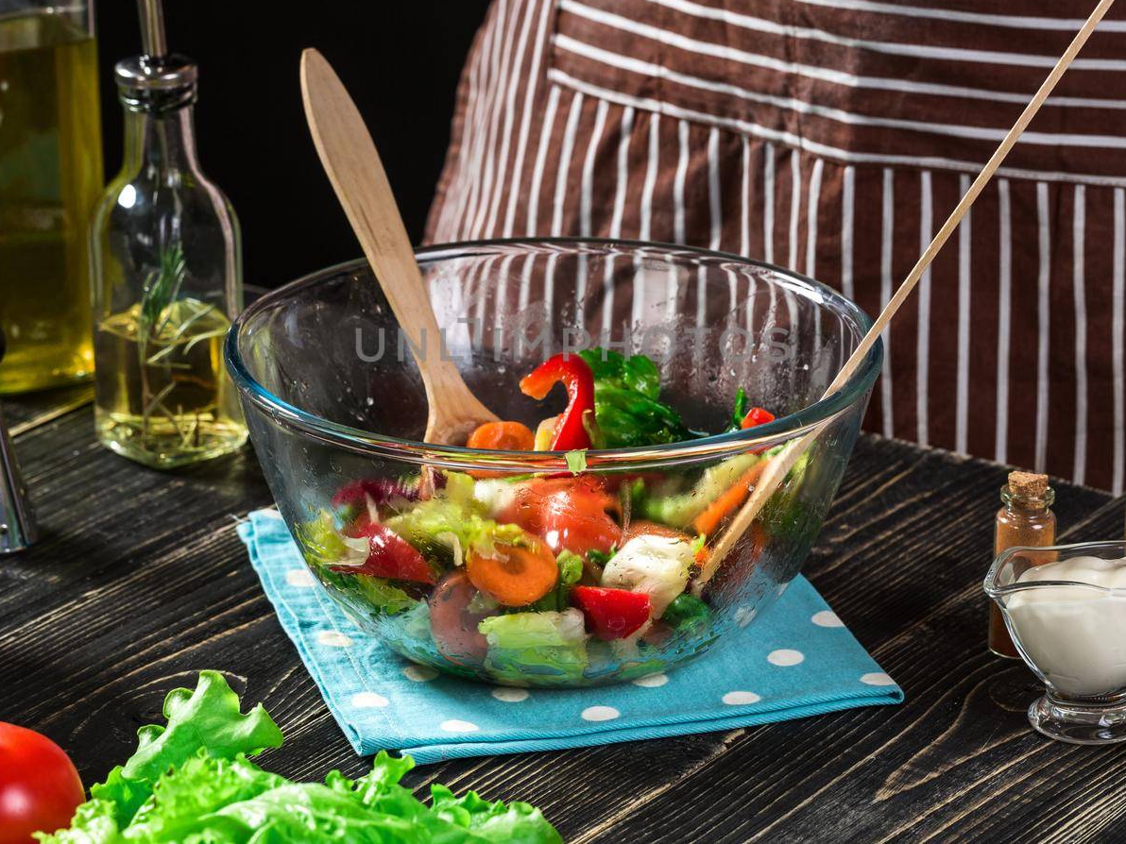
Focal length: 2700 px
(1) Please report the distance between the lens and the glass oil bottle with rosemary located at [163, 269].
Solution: around 1.126 meters
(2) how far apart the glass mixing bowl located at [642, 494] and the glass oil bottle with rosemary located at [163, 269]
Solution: around 0.309 meters
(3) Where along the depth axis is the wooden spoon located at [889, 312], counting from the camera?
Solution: around 0.943 meters
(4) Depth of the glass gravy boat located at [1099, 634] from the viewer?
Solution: around 0.893 meters
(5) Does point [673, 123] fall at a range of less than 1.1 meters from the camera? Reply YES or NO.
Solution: NO
